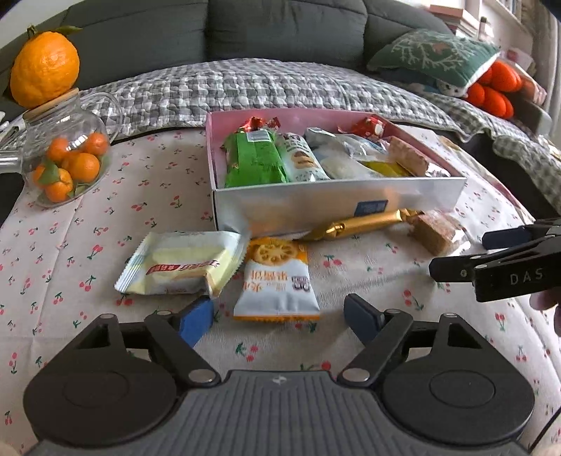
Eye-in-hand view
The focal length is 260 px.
> Which is nearer in depth, pixel (72, 155) or pixel (122, 329)?
(1) pixel (72, 155) (2) pixel (122, 329)
2
> depth from camera for pixel (235, 99)
(1) 35.6 cm (2) 54.5 cm (3) 23.3 cm (4) 83.3 cm
1
> Which is farther from the spot the photo was taken from, pixel (135, 50) or pixel (281, 297)?
(1) pixel (281, 297) (2) pixel (135, 50)
2
> How far back from the lens is pixel (251, 297)?
(1) 6.8 cm (2) 14.9 cm (3) 3.1 cm
2
